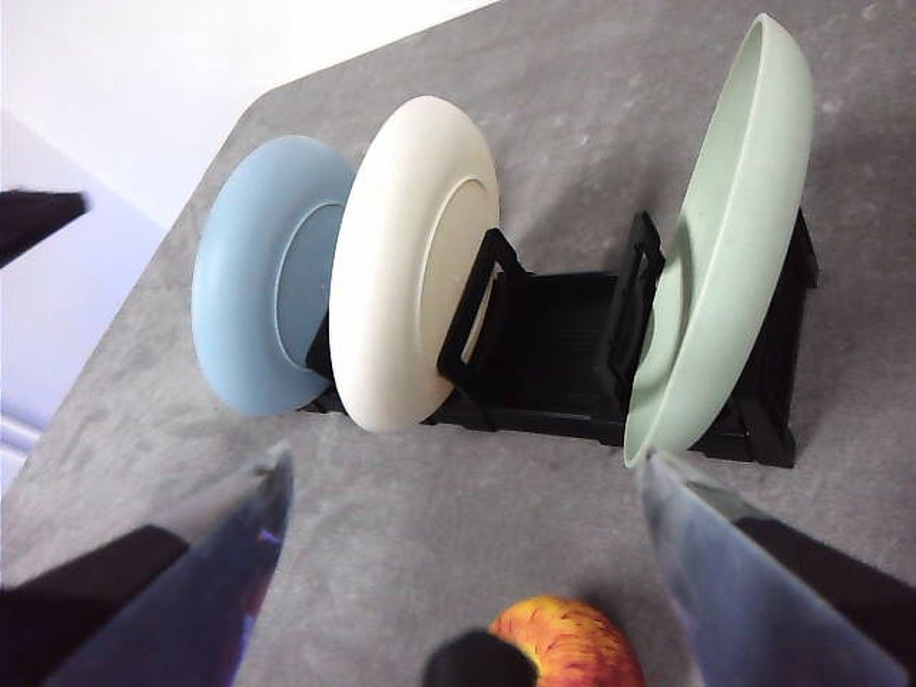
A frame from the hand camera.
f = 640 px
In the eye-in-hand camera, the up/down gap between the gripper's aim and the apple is 14 cm down.
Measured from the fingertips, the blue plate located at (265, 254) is 29 cm away.
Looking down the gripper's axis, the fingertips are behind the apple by 9 cm.
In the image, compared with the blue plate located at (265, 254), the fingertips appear lower.
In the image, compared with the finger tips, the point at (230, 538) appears lower.
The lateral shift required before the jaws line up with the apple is 4 cm right.
